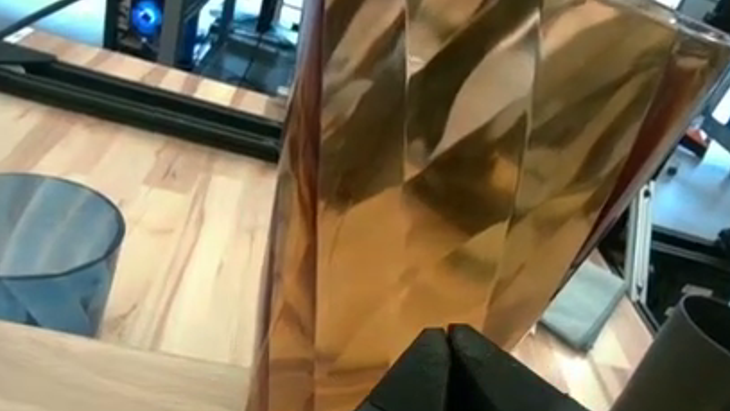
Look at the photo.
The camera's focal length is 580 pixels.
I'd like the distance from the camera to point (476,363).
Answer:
That's 8.5 centimeters.
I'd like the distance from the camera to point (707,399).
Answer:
That's 38.7 centimeters.
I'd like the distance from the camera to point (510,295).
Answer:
That's 13.4 centimeters.
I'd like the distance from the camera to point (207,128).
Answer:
That's 66.0 centimeters.
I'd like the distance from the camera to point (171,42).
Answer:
That's 197.0 centimeters.
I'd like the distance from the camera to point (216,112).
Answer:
That's 69.4 centimeters.
